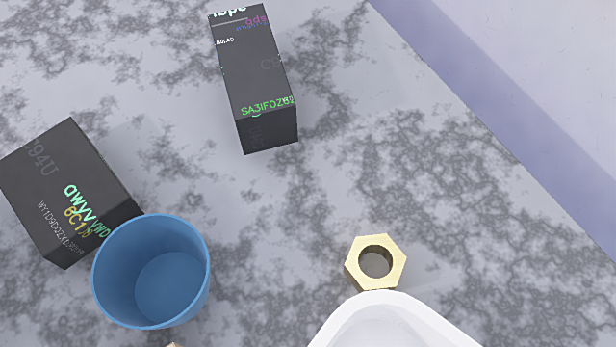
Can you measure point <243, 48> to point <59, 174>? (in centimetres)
~14 centimeters
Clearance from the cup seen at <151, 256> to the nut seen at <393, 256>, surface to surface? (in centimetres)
~8 centimeters
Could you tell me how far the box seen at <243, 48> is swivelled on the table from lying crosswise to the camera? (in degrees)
~74°
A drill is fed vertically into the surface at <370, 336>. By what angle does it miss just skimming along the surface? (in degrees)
~90°
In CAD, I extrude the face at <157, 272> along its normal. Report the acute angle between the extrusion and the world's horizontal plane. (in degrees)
~90°
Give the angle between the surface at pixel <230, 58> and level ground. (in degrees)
~0°
